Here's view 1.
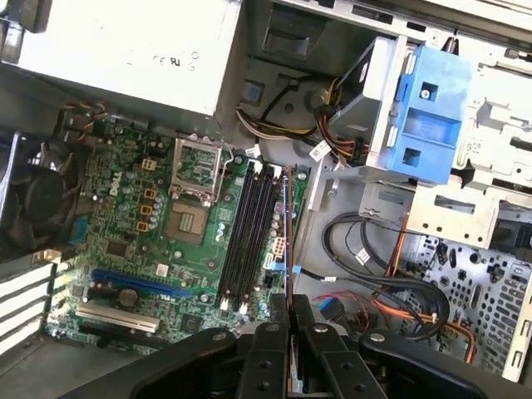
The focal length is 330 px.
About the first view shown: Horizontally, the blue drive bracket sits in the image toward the right.
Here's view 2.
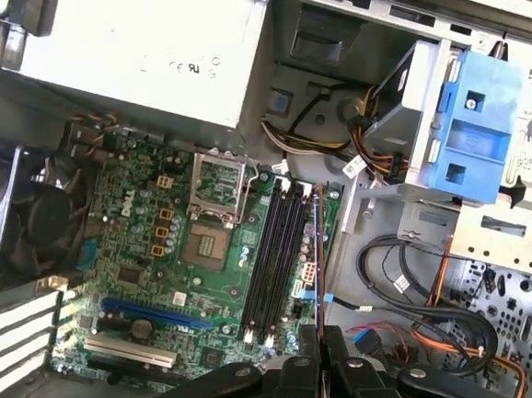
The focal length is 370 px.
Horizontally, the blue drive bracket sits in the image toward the right.
